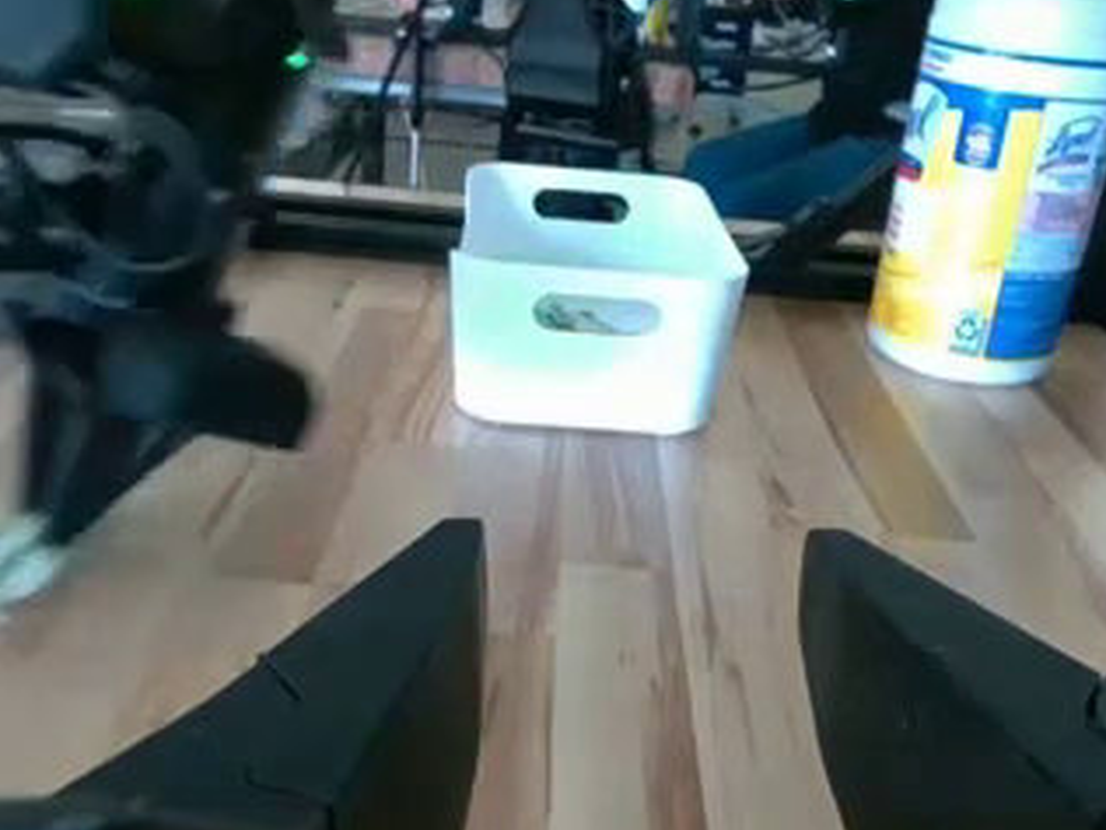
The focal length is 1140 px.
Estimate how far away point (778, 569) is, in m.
0.448
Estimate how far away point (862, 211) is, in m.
0.760
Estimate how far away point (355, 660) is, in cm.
7.4
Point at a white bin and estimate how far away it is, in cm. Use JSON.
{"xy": [652, 295], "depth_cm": 51.2}
